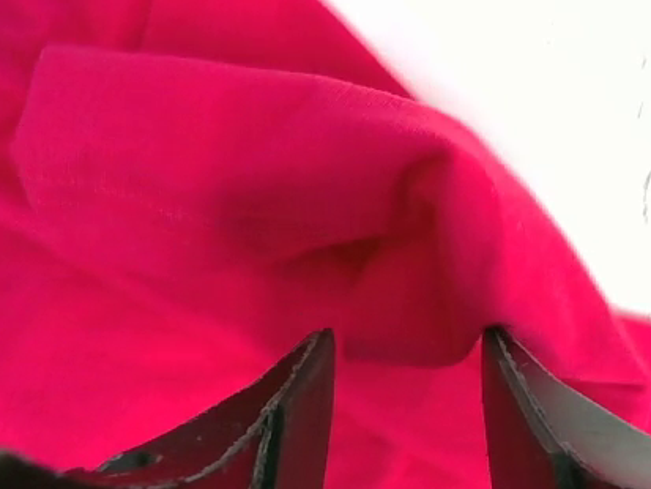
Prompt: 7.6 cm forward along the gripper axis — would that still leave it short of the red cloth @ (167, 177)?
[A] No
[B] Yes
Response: [A] No

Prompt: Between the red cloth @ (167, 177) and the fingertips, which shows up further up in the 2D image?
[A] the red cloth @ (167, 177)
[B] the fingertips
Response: [A] the red cloth @ (167, 177)

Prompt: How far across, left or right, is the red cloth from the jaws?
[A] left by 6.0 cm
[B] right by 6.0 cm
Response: [A] left by 6.0 cm

